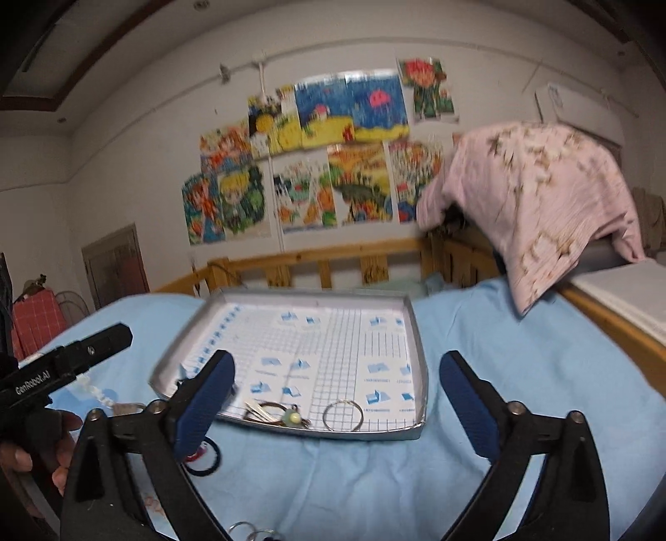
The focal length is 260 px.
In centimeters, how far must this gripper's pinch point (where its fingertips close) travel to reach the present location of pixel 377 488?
14.6

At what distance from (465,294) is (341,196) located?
83.3 cm

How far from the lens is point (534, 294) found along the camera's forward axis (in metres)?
0.289

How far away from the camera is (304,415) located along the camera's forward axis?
0.857 ft

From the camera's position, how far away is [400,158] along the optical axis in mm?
1034

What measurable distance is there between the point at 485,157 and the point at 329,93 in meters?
0.894

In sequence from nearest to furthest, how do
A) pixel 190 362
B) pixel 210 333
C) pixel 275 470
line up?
pixel 275 470, pixel 190 362, pixel 210 333

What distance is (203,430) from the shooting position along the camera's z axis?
0.071 m

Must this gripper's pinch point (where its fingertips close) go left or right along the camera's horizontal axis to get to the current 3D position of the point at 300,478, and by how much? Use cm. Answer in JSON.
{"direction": "left", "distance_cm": 3.3}

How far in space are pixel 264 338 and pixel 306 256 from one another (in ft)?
2.650

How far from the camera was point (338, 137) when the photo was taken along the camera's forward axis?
1035 millimetres

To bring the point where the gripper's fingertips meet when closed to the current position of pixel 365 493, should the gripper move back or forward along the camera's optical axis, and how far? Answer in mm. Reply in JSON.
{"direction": "forward", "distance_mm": 28}

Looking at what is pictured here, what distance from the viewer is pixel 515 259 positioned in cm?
32.4

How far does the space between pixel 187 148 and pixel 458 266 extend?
1472 millimetres

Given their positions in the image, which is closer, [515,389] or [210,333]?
[515,389]

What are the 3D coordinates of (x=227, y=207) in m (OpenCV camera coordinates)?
(-0.543, -0.369, 1.180)

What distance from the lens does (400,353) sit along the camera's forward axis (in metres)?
0.338

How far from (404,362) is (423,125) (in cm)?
109.8

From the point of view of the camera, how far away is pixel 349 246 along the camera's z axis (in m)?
1.135

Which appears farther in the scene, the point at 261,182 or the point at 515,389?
the point at 261,182

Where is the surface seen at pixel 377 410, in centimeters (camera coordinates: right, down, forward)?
(4.8, 14.7, 26.1)

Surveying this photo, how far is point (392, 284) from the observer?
44.07 inches

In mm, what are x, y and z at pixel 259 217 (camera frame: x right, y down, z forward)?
(-363, -309, 1178)

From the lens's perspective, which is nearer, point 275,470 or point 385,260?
point 275,470

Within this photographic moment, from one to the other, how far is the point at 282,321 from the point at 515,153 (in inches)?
21.29

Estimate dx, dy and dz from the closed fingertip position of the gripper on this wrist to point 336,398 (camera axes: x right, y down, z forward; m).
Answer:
(0.001, 0.103, 0.152)

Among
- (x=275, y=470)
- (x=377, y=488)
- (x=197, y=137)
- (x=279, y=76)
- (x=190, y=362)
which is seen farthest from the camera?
(x=197, y=137)
